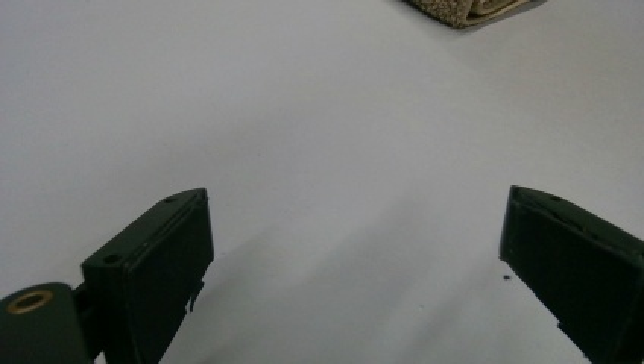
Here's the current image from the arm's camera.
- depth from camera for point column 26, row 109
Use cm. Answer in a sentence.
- Relative to the camera, point column 26, row 109 sits at a depth of 13.5 cm.
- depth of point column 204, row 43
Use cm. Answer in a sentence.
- The z-distance from the camera to point column 204, row 43 is 17.2 cm.
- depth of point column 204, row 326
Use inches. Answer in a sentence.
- The estimated depth of point column 204, row 326 from the camera is 3.8 in.
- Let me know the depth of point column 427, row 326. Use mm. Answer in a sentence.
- The distance from the camera to point column 427, row 326 is 104 mm.
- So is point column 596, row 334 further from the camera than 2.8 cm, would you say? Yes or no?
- yes
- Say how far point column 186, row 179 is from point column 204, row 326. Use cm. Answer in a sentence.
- Going straight from point column 186, row 179 to point column 204, row 326 covers 5.4 cm.
